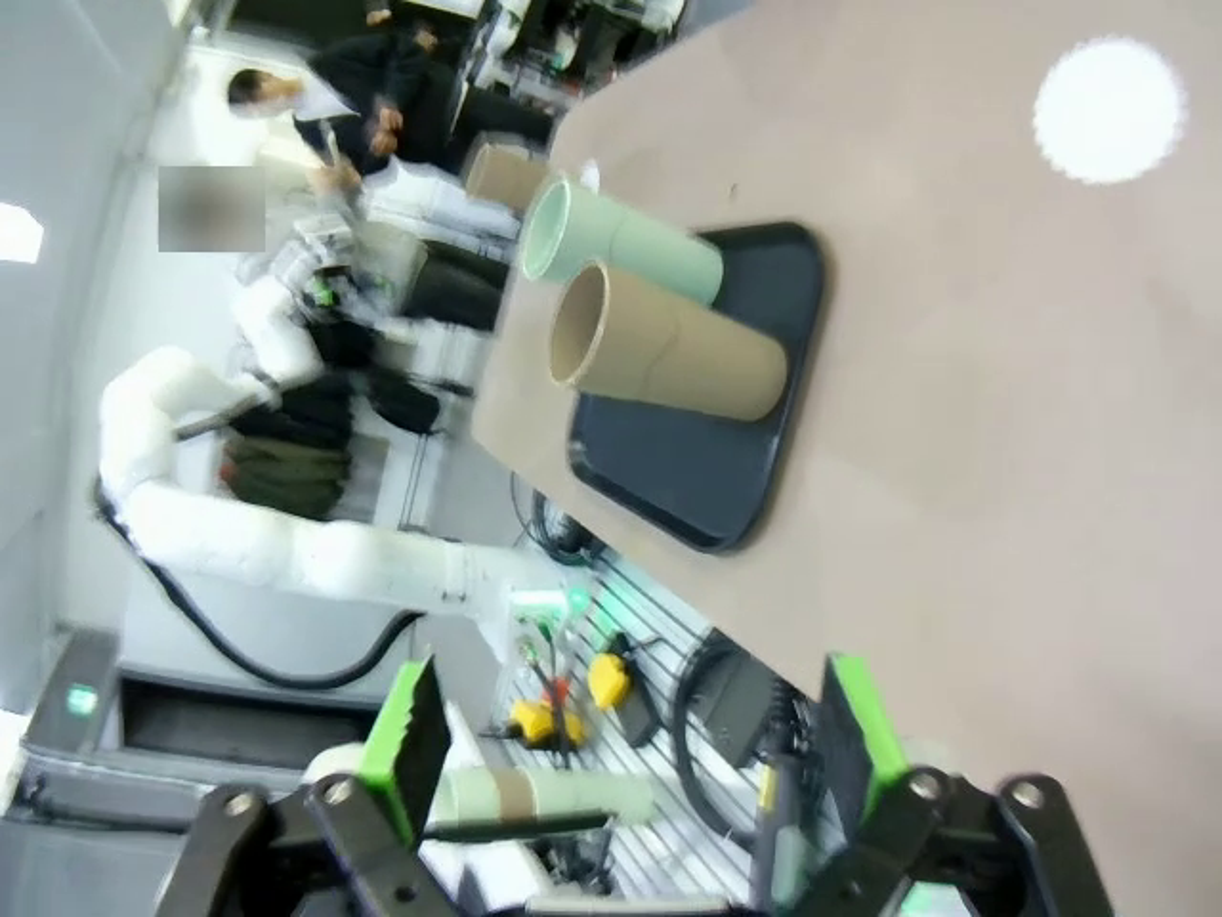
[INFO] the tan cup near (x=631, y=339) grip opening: 3 inches.
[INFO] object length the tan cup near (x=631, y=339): 7 inches.
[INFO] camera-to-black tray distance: 23 inches.
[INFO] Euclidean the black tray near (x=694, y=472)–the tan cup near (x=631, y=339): 7 inches.
